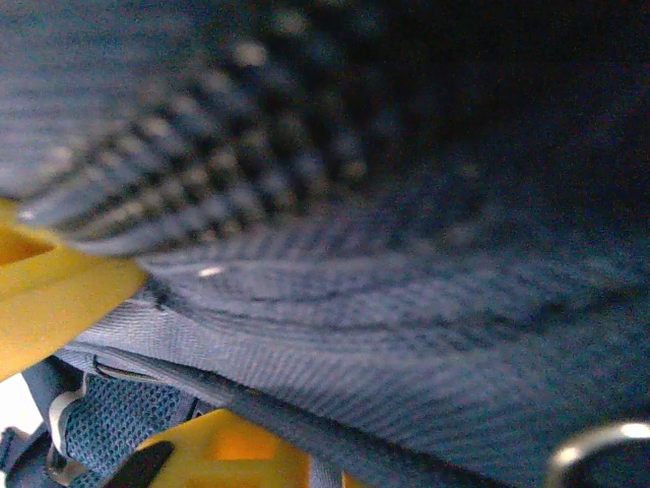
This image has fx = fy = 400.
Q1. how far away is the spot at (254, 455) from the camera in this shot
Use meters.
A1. about 0.072 m

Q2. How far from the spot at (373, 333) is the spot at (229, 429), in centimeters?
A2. about 3.7 cm

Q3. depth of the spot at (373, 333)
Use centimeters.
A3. about 5.0 cm

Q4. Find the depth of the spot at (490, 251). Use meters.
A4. about 0.040 m

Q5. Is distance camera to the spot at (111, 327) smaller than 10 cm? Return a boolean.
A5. true

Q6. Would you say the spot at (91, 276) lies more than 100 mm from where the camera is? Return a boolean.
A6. false

